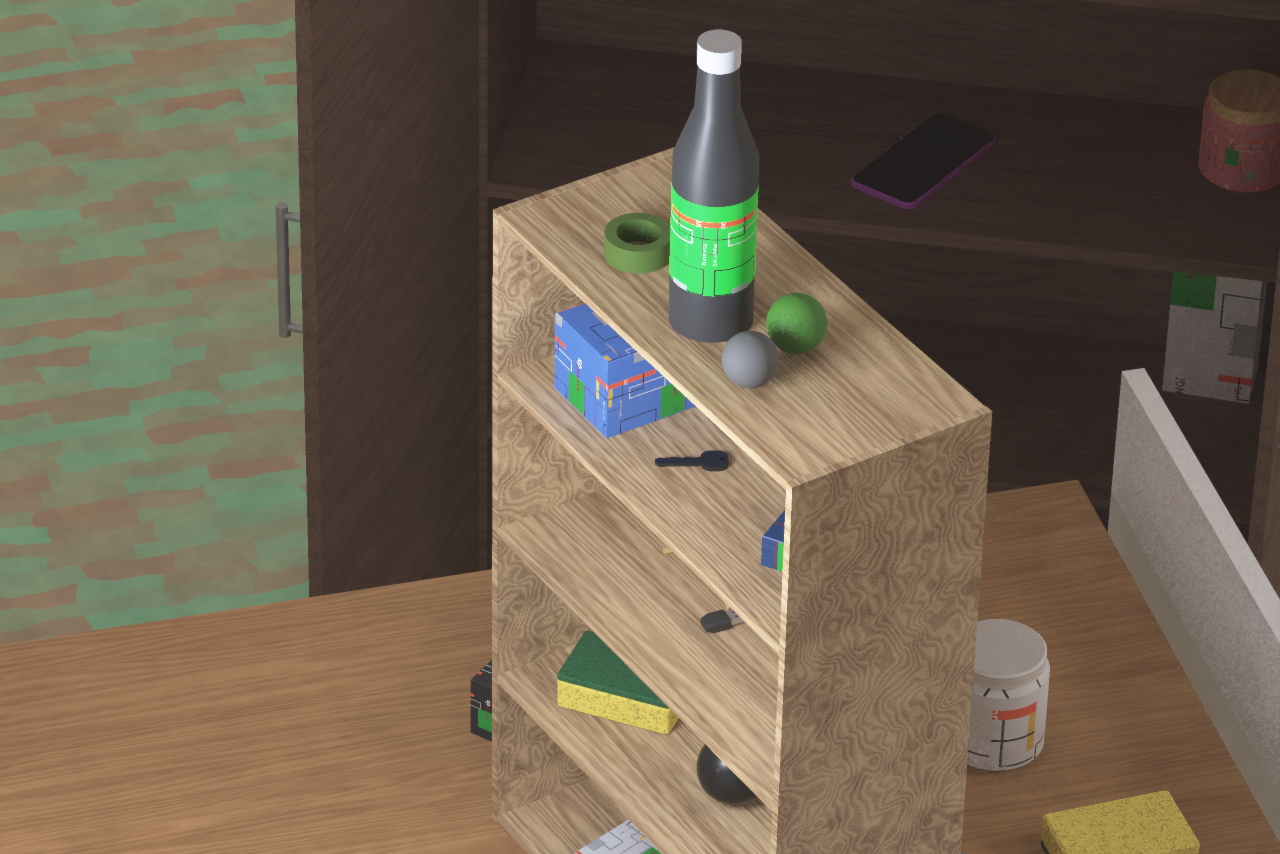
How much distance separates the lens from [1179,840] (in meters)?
4.171

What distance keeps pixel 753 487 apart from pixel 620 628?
172mm

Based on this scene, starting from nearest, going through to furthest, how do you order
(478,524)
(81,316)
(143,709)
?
(143,709) < (478,524) < (81,316)

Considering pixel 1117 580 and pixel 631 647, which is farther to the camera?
pixel 1117 580

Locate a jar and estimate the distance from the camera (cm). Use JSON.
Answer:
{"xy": [1007, 696], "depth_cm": 423.1}

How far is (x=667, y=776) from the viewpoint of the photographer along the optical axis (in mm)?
4039

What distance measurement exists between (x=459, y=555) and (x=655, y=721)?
140.0 centimetres

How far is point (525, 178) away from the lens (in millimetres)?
5252

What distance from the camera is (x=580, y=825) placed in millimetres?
4211

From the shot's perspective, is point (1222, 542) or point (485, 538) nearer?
point (1222, 542)

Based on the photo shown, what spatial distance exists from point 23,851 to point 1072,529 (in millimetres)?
952

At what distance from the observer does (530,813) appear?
4.221 m

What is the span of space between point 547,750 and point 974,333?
1.460 metres

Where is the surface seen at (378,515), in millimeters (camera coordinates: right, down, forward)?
(-252, 85, 5163)

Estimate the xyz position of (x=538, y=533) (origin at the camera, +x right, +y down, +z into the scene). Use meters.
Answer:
(-0.077, 0.080, 4.042)

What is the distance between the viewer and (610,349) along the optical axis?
3.871m

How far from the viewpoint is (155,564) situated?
18.803 feet

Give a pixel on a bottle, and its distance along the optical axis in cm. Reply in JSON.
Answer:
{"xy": [714, 202], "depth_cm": 368.1}

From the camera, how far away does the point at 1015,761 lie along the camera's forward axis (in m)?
4.273
